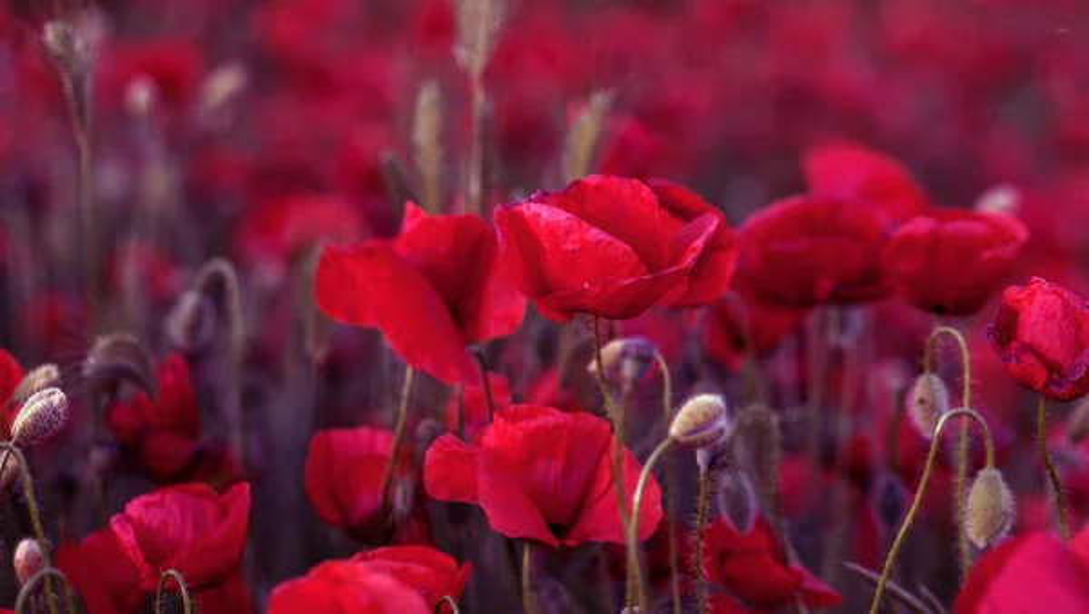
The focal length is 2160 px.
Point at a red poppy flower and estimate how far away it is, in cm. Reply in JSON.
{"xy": [541, 476], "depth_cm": 54.0}
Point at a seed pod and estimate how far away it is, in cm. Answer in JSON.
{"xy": [988, 509], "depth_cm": 54.6}
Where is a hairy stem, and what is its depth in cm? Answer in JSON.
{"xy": [1051, 469], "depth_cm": 53.3}
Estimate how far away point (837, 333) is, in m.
0.727
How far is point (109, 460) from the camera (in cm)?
62.1
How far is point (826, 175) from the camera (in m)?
0.737
